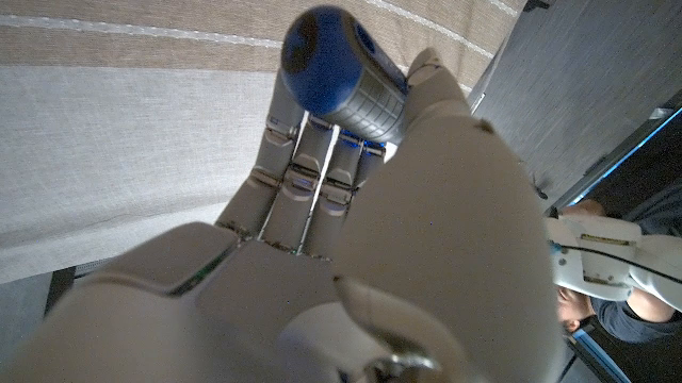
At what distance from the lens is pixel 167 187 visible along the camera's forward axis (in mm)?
564

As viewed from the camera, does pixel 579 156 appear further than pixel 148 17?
Yes

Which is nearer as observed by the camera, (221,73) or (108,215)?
(221,73)

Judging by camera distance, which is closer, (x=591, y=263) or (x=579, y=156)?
(x=591, y=263)

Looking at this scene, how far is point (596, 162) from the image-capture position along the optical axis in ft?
4.51

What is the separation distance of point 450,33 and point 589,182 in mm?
1413

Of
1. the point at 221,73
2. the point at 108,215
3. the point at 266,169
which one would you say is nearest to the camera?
the point at 266,169

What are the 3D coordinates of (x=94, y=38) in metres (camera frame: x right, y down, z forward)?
(-0.378, -0.225, 0.357)

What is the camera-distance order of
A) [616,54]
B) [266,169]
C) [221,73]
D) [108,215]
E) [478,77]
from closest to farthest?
1. [266,169]
2. [221,73]
3. [108,215]
4. [478,77]
5. [616,54]

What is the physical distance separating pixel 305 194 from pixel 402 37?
64.8 cm

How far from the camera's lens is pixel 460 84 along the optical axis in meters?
0.83

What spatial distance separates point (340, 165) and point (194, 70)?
0.48 metres

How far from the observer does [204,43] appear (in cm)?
42.2

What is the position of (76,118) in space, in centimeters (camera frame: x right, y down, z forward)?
(-46.1, -12.9, 40.6)

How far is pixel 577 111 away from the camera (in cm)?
140.8

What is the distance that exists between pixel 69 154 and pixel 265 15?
43.1 centimetres

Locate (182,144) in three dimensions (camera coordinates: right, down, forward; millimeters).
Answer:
(-354, -113, 516)

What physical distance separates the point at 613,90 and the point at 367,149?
1915mm

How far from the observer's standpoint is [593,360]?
157.3 cm

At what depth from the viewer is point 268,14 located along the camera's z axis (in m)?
0.44

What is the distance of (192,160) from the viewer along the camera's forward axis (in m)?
0.55

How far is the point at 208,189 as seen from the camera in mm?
622

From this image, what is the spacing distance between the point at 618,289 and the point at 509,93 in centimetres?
184.6
